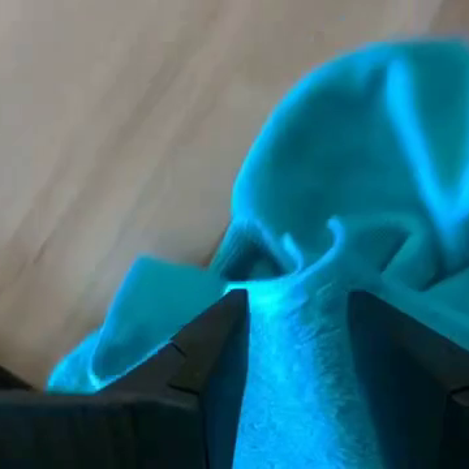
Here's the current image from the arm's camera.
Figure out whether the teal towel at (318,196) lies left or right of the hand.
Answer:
right
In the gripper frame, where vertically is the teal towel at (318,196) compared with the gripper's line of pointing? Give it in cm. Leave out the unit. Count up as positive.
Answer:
+1.5
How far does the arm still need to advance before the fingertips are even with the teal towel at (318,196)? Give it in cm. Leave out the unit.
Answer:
6.1
